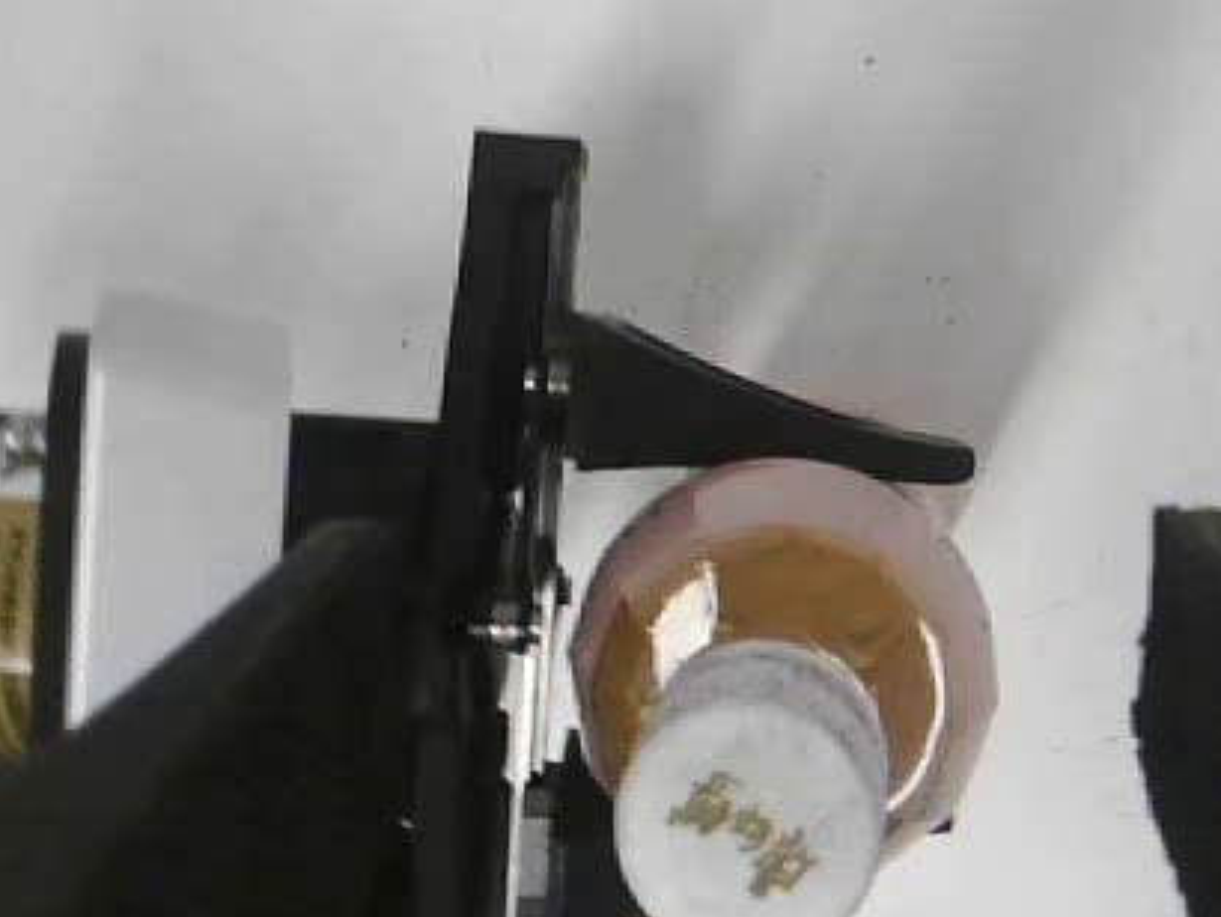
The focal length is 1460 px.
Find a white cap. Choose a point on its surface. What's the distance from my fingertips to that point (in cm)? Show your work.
Where the fingertips would meet: at (776, 624), depth: about 12.1 cm
White cap: at (754, 790), depth: about 15.5 cm
Ahead = object depth - fingertip depth = 15.5 - 12.1 = 3.4 cm
Right of the fingertips: about -0.3 cm
Down from the fingertips: about 2.5 cm
Distance = sqrt(ahead^2 + right^2 + down^2) = sqrt(3.4^2 + (-0.3)^2 + 2.5^2) = 4.2 cm
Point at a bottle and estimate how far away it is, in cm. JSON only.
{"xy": [859, 721], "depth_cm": 16.2}
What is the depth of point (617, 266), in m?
0.375
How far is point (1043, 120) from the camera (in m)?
0.366
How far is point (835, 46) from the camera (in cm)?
36.8
